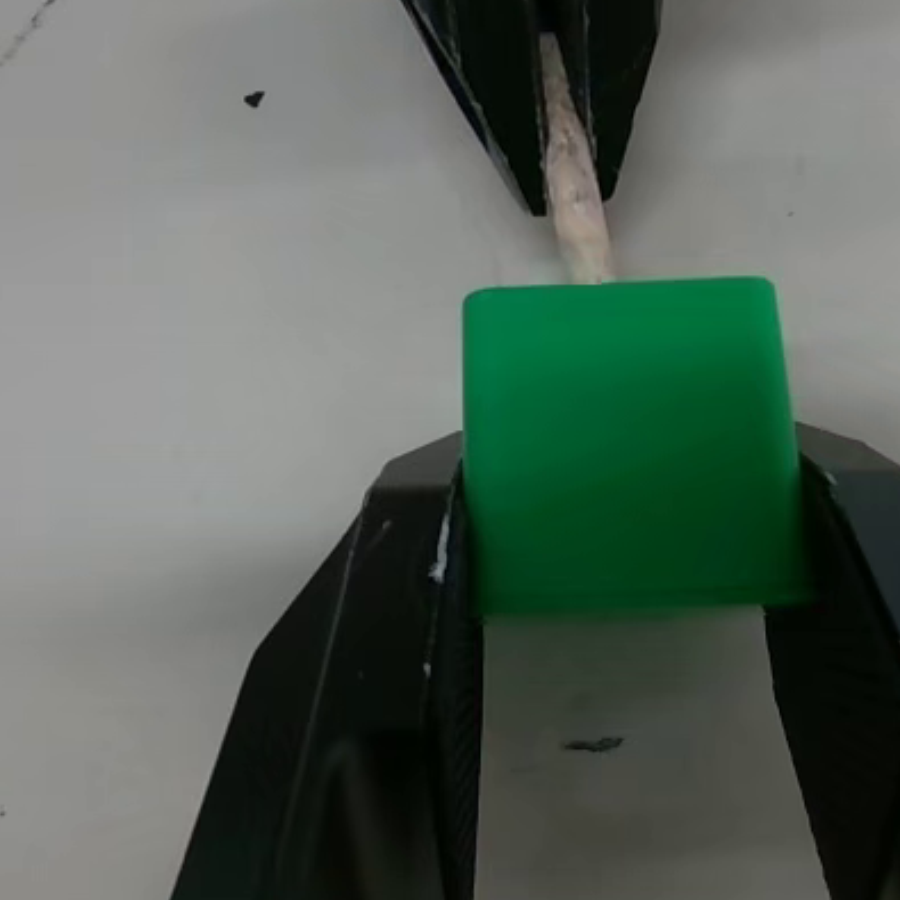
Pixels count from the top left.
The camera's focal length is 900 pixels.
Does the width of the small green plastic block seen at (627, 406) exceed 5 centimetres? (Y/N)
N
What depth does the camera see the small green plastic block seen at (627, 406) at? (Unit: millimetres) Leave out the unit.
77
